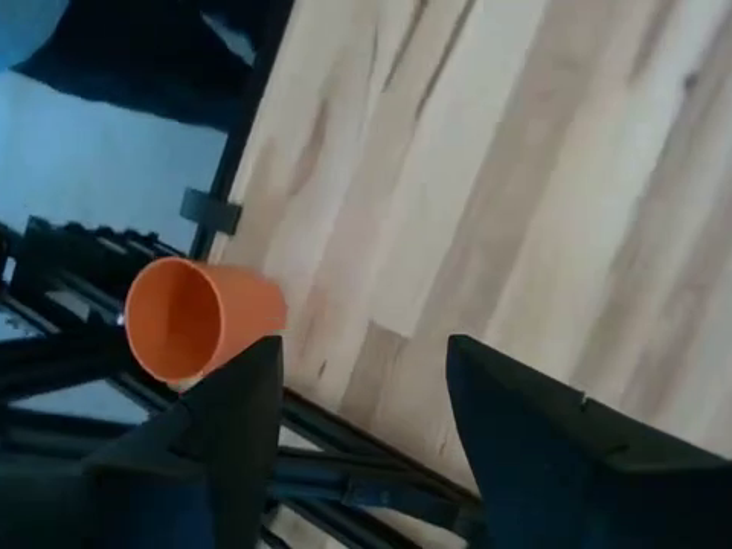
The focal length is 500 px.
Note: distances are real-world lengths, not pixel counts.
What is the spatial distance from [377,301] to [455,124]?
135 mm

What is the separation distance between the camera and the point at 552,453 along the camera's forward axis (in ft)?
0.23

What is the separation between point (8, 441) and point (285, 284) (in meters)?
0.22

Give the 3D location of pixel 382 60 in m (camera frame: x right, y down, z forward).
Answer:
(0.011, -0.157, 0.367)

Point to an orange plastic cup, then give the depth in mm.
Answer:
(200, 319), 384 mm

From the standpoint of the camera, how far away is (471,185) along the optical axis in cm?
34.5

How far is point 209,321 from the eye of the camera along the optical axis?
392mm

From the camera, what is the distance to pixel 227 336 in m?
0.31

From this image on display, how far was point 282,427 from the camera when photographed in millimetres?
376

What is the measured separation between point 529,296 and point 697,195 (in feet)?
0.36

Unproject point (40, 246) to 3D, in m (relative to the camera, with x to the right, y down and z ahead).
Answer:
(-0.335, -0.029, 0.482)

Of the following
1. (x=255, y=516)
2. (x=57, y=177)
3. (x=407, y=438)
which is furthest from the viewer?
(x=57, y=177)

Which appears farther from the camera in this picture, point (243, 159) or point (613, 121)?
point (243, 159)

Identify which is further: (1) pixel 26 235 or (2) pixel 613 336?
(1) pixel 26 235

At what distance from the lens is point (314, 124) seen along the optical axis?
385 mm

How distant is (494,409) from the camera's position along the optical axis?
86mm

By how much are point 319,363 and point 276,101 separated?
212mm

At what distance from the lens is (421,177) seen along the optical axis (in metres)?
0.36
